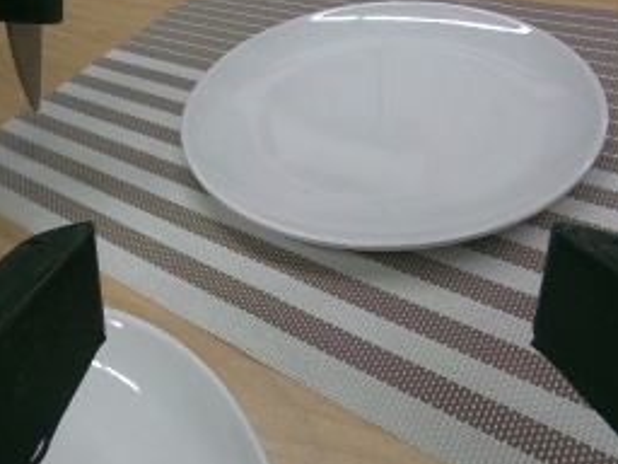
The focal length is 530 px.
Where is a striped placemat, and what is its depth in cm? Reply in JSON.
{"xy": [394, 329], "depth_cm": 19.0}
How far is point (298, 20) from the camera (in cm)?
33.0
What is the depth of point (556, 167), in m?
0.22
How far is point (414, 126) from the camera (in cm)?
26.3
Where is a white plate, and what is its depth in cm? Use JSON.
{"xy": [394, 124], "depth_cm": 26.7}
